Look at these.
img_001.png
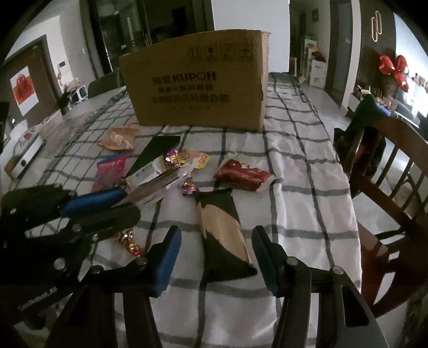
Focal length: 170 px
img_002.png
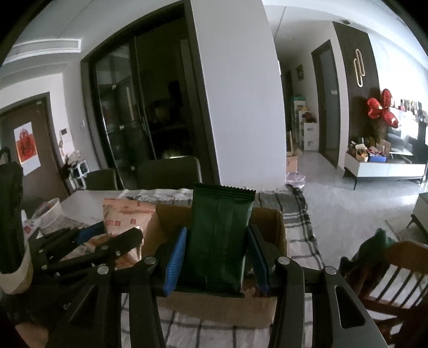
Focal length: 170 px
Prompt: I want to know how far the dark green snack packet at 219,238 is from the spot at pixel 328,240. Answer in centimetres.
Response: 143.3

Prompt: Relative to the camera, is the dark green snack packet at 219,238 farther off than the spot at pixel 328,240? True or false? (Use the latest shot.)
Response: false

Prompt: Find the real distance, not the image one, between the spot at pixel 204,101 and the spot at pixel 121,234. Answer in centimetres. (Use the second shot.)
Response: 127.6

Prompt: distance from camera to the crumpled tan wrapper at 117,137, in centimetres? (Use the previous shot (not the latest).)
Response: 22.5

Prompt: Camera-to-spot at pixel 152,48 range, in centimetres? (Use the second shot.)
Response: 114.7

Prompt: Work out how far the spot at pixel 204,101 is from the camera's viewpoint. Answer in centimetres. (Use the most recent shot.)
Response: 119.2

